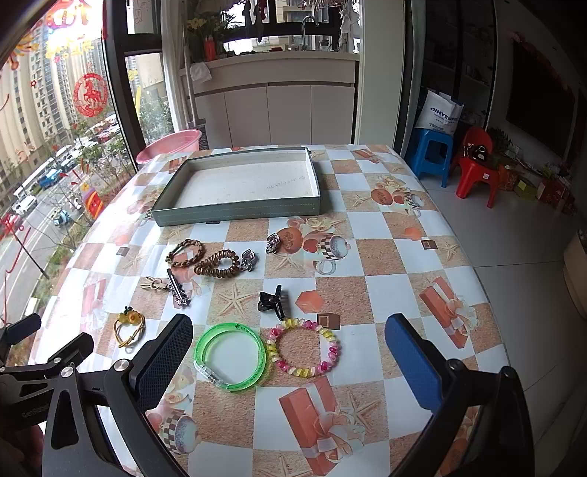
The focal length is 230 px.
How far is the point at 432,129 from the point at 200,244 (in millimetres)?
1679

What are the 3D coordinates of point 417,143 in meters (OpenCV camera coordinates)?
(0.922, -0.720, 1.421)

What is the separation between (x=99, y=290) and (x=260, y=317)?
0.889ft

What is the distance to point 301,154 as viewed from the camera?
0.500m

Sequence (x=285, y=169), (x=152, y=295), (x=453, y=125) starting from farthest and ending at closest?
(x=453, y=125) > (x=285, y=169) > (x=152, y=295)

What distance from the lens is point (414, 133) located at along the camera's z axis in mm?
1378

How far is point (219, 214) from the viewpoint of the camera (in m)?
0.354

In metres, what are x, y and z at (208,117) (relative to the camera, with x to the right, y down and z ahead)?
(-0.584, -0.854, 1.353)

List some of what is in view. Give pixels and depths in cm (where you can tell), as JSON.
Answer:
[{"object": "small silver charm", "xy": [272, 243], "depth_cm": 31.8}, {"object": "translucent green plastic bangle", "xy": [230, 357]}]

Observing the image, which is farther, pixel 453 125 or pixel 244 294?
pixel 453 125

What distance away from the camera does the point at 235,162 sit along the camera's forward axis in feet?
1.646

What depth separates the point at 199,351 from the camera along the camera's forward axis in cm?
20.7

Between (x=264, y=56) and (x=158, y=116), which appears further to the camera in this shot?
(x=158, y=116)

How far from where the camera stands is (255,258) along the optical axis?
1.001 ft

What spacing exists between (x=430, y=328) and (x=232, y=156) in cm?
50.4

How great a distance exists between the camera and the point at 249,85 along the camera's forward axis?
1.178m

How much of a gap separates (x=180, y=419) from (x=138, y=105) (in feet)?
5.265

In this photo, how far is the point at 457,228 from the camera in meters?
1.186
